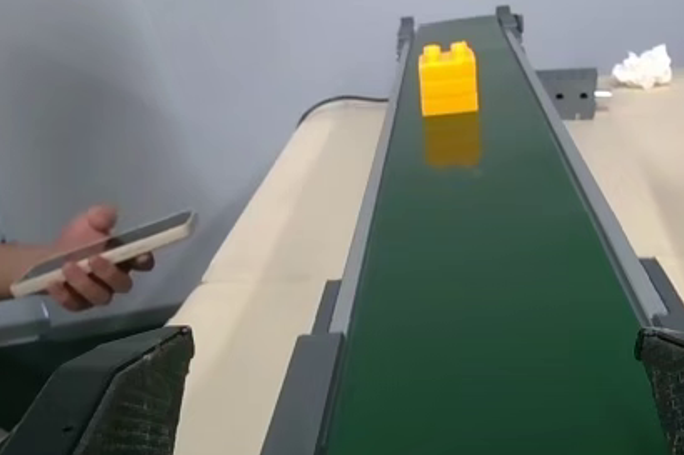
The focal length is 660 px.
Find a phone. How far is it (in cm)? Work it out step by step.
Position in the image: (119, 249)
Edge pixels: (13, 285), (194, 222)
Size in the image = √((194 - 13)² + (285 - 222)²) = 192 px
Real size ≈ 18.5 cm
Distance = focal length × real size / size in the image = 660 × 18.5 / 192 = 63.6 cm
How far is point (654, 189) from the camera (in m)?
0.416
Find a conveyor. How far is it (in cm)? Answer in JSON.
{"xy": [513, 324], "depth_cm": 17.6}
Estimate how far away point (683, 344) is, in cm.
9.1
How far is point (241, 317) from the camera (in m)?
0.350
